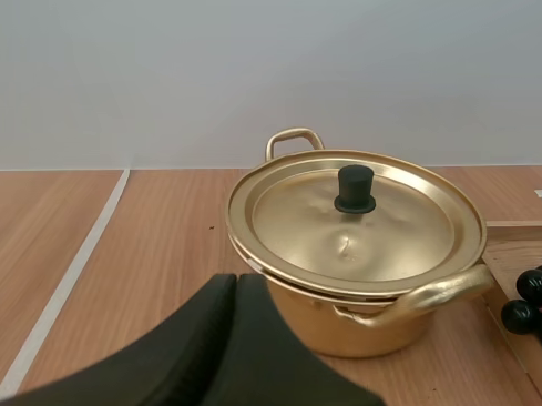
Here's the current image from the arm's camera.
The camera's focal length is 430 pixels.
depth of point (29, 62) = 43 centimeters
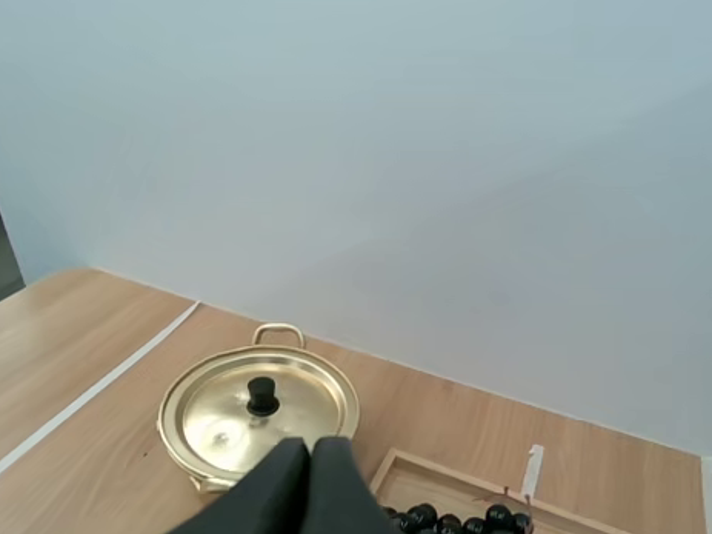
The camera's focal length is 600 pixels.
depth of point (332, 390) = 55 centimeters
